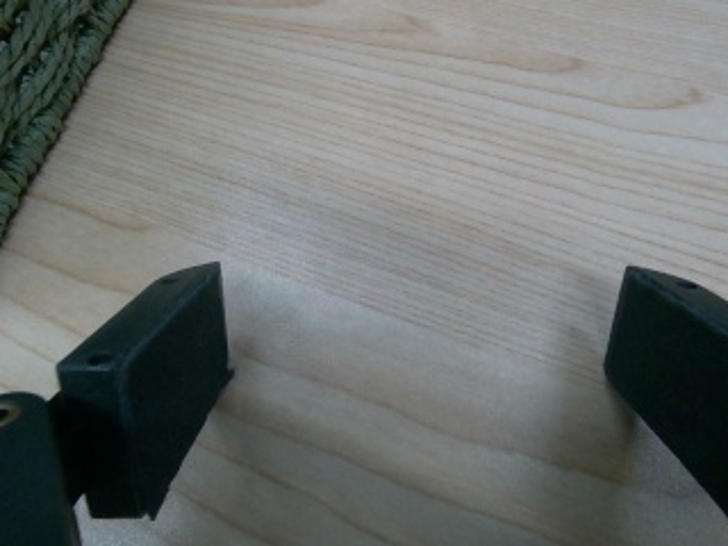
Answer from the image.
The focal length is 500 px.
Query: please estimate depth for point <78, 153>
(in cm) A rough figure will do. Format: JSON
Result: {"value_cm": 13}
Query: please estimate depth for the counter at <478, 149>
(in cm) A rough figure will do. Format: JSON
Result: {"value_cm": 13}
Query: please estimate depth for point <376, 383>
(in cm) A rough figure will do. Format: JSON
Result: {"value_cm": 10}
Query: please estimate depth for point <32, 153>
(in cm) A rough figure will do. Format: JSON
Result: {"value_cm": 12}
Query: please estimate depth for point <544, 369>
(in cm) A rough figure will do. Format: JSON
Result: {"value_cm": 10}
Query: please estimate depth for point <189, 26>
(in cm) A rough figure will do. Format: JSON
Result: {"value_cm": 15}
